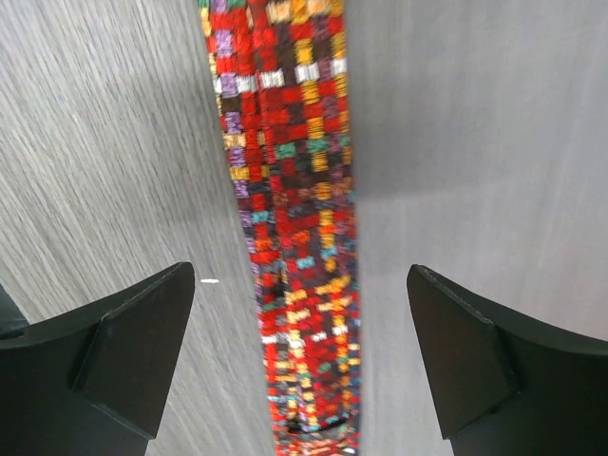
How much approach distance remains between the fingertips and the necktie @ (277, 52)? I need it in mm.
54
